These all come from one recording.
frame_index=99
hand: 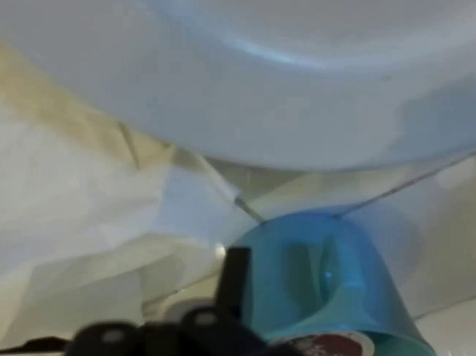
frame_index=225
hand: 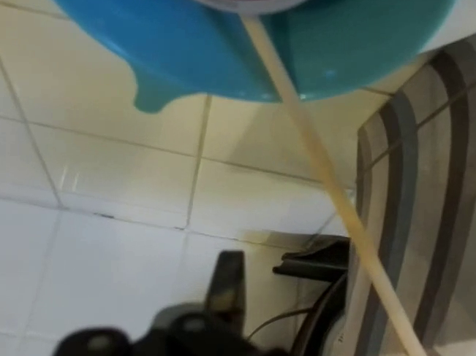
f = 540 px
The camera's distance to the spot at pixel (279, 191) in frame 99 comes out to 21 centimetres.
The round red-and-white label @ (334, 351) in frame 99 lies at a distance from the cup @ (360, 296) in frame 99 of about 5 centimetres.
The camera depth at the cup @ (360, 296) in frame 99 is 17 centimetres.
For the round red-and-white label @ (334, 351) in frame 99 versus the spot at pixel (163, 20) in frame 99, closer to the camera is the spot at pixel (163, 20) in frame 99.
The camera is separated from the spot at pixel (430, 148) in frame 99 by 17 centimetres.
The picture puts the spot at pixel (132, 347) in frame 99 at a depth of 11 centimetres.
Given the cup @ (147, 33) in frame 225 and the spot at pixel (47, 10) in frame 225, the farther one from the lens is the spot at pixel (47, 10) in frame 225.
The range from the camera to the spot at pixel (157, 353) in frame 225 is 11 centimetres.
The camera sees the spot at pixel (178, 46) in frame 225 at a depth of 16 centimetres.
